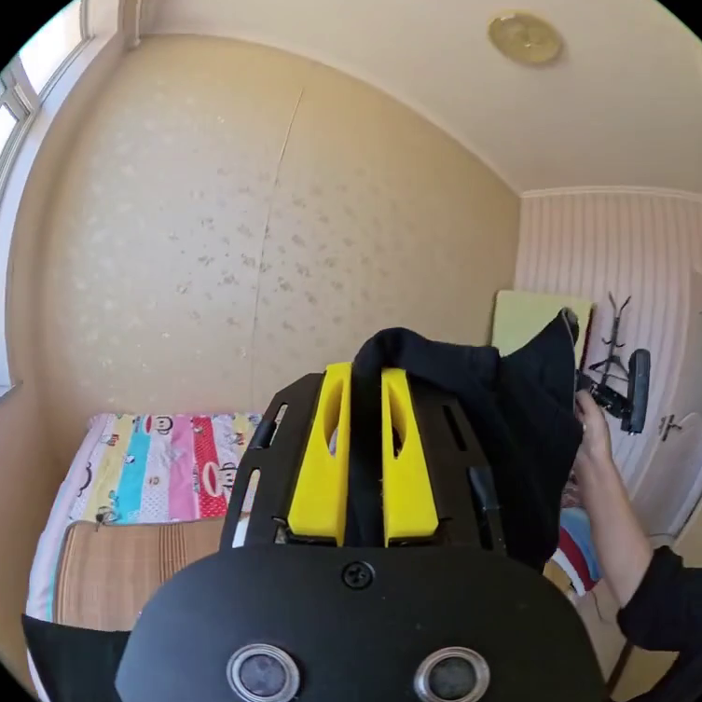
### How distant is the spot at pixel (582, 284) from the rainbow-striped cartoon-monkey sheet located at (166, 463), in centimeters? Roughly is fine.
About 358 centimeters, straight-line.

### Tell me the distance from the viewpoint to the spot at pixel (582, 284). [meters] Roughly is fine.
About 2.00 meters.

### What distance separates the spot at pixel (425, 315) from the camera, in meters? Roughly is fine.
It's about 2.21 meters away.

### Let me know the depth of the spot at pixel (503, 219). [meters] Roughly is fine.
Around 2.41 meters.

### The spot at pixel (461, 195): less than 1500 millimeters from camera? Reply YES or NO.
NO

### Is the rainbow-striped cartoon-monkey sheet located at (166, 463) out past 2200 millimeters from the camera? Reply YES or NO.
NO

